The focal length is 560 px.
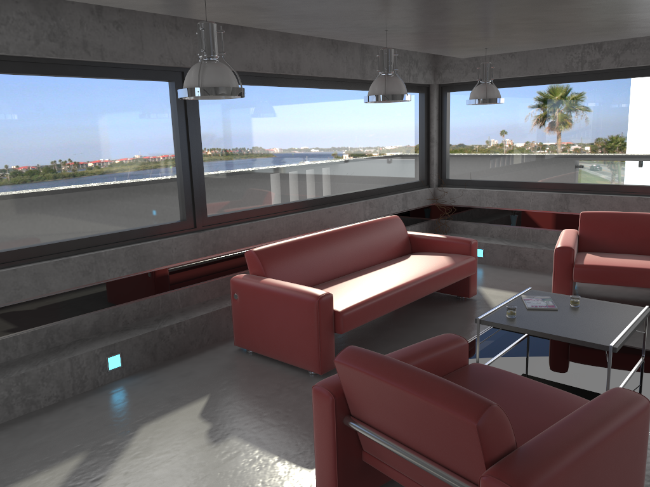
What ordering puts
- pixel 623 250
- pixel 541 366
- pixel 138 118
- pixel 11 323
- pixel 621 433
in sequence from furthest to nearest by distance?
pixel 623 250
pixel 138 118
pixel 541 366
pixel 11 323
pixel 621 433

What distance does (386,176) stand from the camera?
303 inches

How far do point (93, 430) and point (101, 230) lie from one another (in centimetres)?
172

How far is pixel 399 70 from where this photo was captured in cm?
741

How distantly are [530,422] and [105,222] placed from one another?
364 centimetres

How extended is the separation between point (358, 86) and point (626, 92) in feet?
10.5

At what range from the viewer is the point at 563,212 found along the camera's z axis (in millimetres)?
7224

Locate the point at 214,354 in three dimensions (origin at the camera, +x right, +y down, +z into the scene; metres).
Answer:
(-0.95, 0.96, 4.87)

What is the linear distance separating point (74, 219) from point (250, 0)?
2318mm

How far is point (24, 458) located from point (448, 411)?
8.84ft

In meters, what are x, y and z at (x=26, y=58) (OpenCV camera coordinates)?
(-2.15, -1.34, 4.05)

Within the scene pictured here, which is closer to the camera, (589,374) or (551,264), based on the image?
(589,374)

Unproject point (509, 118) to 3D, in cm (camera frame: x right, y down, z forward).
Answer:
(251, -171, 766)

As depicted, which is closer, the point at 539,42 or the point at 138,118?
the point at 138,118

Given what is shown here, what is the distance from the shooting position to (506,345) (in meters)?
4.83

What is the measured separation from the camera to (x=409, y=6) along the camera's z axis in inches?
144

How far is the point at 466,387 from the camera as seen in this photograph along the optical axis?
296 cm

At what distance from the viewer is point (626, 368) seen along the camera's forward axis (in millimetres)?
4306

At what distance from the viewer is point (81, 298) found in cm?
447

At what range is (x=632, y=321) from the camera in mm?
4077

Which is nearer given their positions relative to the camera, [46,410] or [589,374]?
[46,410]

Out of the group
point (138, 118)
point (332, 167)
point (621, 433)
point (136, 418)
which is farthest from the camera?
point (332, 167)

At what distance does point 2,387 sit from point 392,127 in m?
5.60
